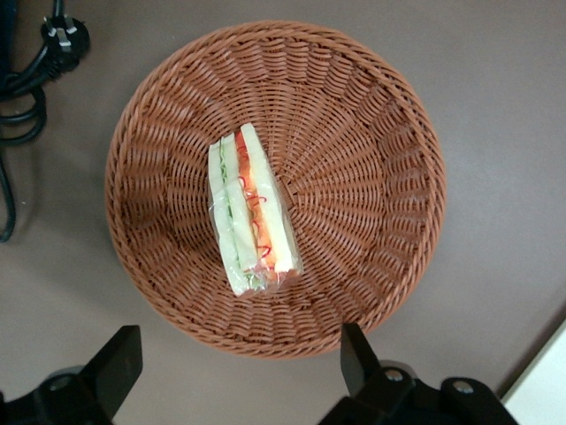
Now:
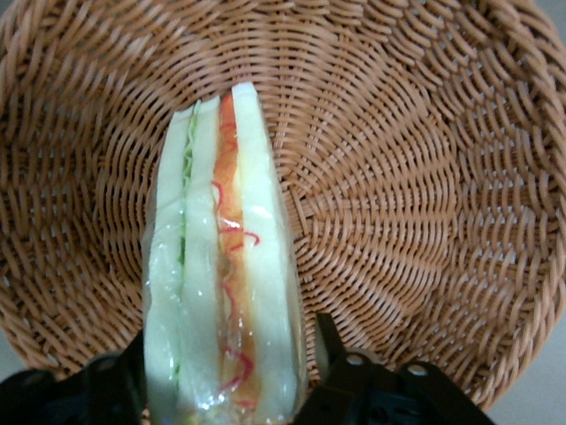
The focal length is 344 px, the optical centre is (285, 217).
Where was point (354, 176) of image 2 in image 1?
[316, 166]
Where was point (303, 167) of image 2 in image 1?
[287, 165]
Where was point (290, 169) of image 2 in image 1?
[279, 167]
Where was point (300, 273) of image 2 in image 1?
[294, 227]
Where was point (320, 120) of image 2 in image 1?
[292, 137]
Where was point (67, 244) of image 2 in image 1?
[156, 231]
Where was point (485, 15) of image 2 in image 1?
[365, 72]
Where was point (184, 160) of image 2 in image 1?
[221, 169]
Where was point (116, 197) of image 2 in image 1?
[180, 200]
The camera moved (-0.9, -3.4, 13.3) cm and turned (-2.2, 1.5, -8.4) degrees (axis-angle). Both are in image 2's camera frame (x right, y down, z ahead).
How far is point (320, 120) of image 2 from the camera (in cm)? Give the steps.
Match in image 1: (292, 137)
Lens distortion: small
Corrected for the turn = (292, 137) rotated by (2.2, -1.5, 8.4) degrees = (296, 124)
Shift in x = 296 - 320 = -24 px
Pixels from centre = 296 - 285 = 11 px
Depth = (focal length * move right - pixels from centre * move ahead) / shift = (344 * (-0.9) - 11 * 13.3) / (-24) = (-309.6 - 146.3) / (-24) = -455.9 / (-24) = 19.0 cm
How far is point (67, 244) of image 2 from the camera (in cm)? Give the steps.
Match in image 1: (156, 231)
Lens distortion: small
Corrected for the turn = (156, 231) rotated by (2.2, -1.5, 8.4) degrees = (146, 198)
Shift in x = 146 - 67 = 79 px
Pixels from centre = 146 - 285 = -139 px
Depth = (focal length * move right - pixels from centre * move ahead) / shift = (344 * (-0.9) - (-139) * 13.3) / 79 = (-309.6 - (-1848.7)) / 79 = 1539.1 / 79 = 19.5 cm
